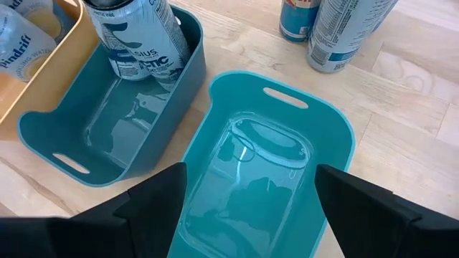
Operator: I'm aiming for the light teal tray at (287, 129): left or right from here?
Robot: Right
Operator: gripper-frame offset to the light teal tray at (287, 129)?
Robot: 5.8 cm to the right, 4.1 cm down, 16.7 cm forward
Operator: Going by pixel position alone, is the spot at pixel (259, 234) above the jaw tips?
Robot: No
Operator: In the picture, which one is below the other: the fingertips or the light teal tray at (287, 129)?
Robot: The fingertips
